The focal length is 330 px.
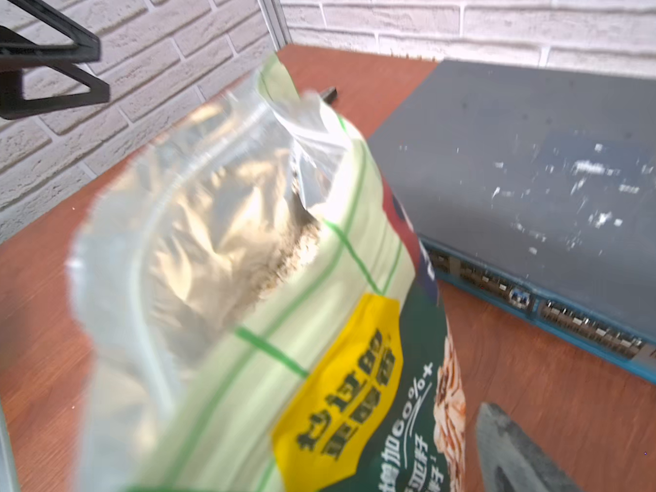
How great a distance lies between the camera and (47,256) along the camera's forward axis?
524 mm

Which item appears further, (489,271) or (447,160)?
(447,160)

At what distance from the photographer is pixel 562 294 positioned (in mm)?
215

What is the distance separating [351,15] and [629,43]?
1.558 feet

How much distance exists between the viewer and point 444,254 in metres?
0.272

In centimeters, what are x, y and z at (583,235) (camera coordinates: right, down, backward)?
(19.8, -0.8, -23.5)

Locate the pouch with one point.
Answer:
[261, 382]

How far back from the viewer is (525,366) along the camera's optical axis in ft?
0.771

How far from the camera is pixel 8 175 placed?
2.001ft

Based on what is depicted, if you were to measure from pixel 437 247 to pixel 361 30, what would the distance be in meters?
0.563

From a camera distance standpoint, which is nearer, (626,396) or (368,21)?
(626,396)

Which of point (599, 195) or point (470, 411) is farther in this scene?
point (599, 195)

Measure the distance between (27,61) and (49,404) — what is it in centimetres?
29.8

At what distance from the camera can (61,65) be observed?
0.770 feet

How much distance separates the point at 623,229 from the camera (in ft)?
0.748

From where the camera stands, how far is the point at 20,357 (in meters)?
0.406

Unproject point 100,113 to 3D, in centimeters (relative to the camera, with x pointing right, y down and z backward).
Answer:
(-42.8, -23.6, -66.2)

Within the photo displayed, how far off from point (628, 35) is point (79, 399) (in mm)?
730
